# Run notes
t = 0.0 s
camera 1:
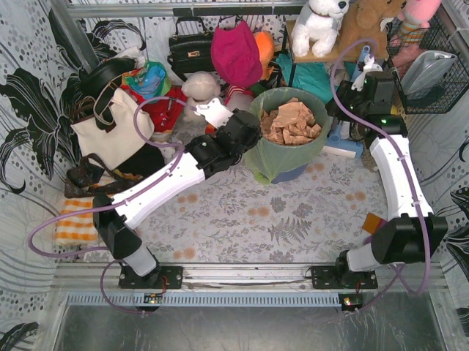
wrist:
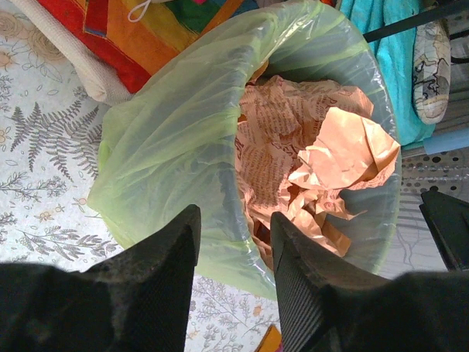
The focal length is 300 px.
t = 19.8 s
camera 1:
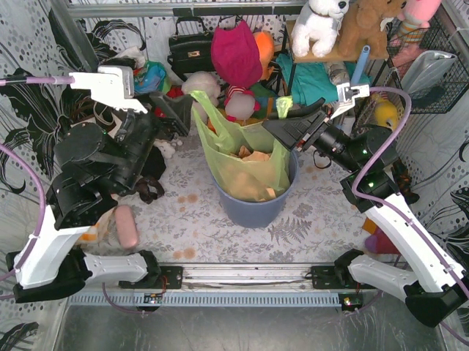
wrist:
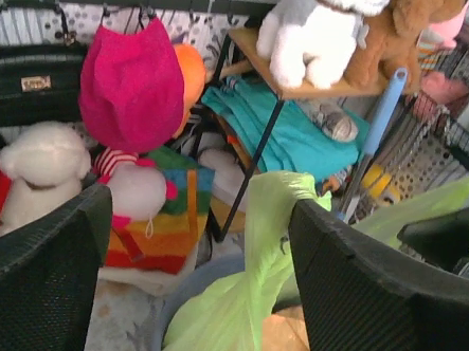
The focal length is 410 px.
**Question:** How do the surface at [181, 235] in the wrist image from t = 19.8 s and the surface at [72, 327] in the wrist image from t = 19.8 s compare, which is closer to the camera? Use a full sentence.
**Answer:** Checking the surface at [181, 235] in the wrist image from t = 19.8 s against the surface at [72, 327] in the wrist image from t = 19.8 s, the one with less depth is the surface at [72, 327] in the wrist image from t = 19.8 s.

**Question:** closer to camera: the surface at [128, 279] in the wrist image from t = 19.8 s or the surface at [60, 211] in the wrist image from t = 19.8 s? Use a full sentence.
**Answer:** Between the surface at [128, 279] in the wrist image from t = 19.8 s and the surface at [60, 211] in the wrist image from t = 19.8 s, the one more in the foreground is the surface at [60, 211] in the wrist image from t = 19.8 s.

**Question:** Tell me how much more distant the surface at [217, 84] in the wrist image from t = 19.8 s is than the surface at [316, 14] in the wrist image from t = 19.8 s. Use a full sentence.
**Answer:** The camera's distance to the surface at [217, 84] in the wrist image from t = 19.8 s is greater than its distance to the surface at [316, 14] in the wrist image from t = 19.8 s by 23.7 cm.

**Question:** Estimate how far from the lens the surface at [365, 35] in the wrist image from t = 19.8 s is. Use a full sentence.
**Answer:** In camera coordinates, the surface at [365, 35] in the wrist image from t = 19.8 s has a depth of 60.1 cm.

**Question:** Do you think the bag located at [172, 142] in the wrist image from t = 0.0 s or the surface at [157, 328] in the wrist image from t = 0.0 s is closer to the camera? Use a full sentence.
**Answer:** Checking the bag located at [172, 142] in the wrist image from t = 0.0 s against the surface at [157, 328] in the wrist image from t = 0.0 s, the one with less depth is the surface at [157, 328] in the wrist image from t = 0.0 s.

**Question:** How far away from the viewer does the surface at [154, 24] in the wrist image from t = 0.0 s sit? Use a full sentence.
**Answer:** The range from the camera to the surface at [154, 24] in the wrist image from t = 0.0 s is 38.8 cm.

